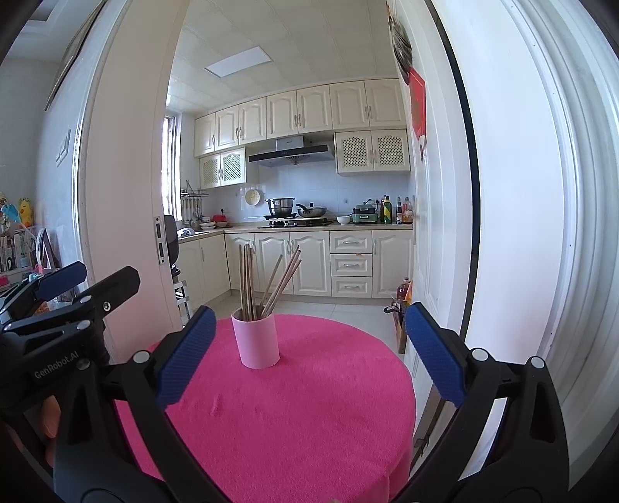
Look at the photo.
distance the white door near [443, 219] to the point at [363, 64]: 207 centimeters
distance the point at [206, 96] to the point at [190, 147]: 80 centimeters
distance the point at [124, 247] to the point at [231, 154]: 263 centimeters
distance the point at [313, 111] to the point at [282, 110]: 38 centimeters
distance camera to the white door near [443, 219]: 57 centimeters
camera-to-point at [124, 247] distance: 51 centimeters
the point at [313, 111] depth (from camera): 237 centimeters
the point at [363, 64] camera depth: 183 centimeters
